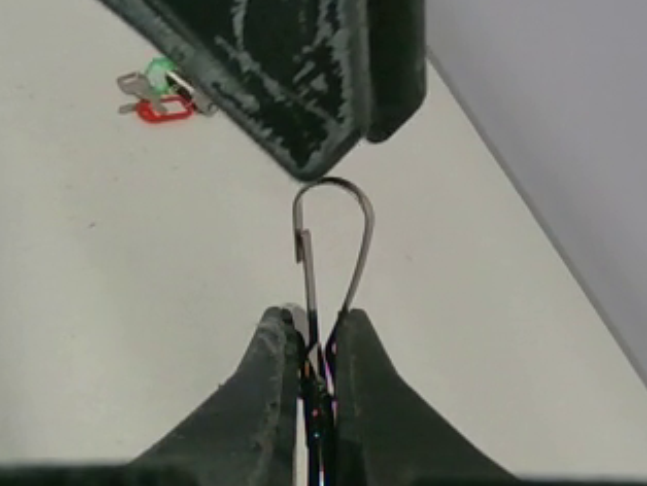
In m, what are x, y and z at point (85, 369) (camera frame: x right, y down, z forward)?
(-0.141, 0.075, 0.477)

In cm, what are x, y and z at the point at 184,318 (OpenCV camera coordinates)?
(-9.2, 4.9, 53.0)

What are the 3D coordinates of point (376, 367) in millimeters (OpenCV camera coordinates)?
(7, 17, 111)

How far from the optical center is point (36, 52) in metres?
0.623

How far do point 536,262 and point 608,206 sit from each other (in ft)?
0.286

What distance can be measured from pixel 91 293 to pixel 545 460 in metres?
0.344

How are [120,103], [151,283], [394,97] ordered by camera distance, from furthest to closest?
1. [120,103]
2. [151,283]
3. [394,97]

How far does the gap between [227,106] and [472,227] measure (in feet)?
2.104

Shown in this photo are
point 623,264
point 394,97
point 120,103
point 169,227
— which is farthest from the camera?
point 623,264

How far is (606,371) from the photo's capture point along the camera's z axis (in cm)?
68.1

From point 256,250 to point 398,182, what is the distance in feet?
0.597

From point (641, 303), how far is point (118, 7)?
0.702m

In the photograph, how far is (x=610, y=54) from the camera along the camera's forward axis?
2.389 ft

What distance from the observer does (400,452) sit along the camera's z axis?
0.271 ft

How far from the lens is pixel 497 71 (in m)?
0.840

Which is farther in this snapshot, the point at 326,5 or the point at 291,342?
the point at 291,342

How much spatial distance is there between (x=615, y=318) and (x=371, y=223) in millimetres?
257

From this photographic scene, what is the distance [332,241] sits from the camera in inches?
24.99

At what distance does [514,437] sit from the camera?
58.9cm

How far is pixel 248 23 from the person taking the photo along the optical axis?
0.100 m

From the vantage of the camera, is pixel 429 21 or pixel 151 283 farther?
pixel 429 21

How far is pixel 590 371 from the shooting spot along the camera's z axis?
67.2cm

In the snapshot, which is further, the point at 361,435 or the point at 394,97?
the point at 394,97
